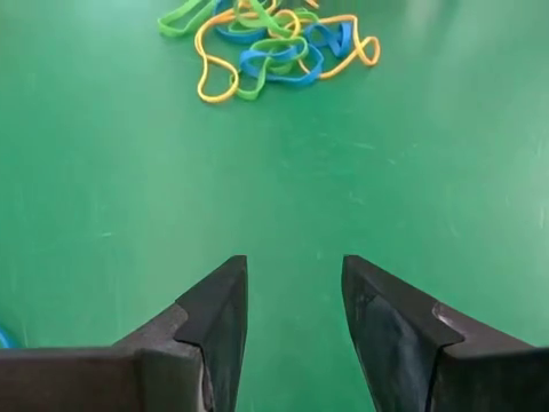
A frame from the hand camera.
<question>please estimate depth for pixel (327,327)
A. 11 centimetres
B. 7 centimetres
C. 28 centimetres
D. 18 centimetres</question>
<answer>D</answer>
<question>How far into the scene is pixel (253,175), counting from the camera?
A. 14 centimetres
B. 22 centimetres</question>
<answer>B</answer>
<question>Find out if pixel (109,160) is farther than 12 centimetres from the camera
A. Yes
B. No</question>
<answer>A</answer>
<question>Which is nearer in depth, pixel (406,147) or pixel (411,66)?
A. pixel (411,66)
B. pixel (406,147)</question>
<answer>B</answer>
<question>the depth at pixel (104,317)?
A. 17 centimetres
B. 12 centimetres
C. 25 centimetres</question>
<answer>A</answer>
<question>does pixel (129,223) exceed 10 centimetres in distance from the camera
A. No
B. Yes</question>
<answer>B</answer>
